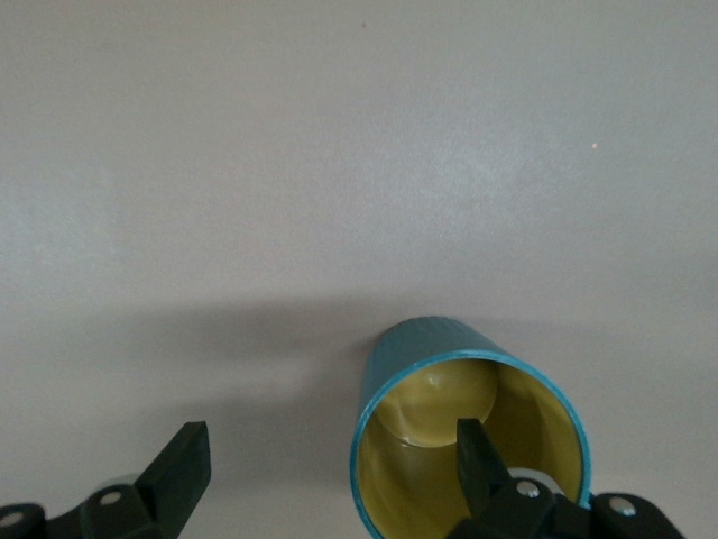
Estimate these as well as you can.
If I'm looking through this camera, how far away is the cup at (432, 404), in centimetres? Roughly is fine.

23 cm

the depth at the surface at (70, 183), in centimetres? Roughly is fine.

24 cm

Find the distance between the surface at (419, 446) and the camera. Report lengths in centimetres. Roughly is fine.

23 cm

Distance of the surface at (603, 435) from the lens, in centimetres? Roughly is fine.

23 cm

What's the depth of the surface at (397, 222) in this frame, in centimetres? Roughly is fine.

23 cm

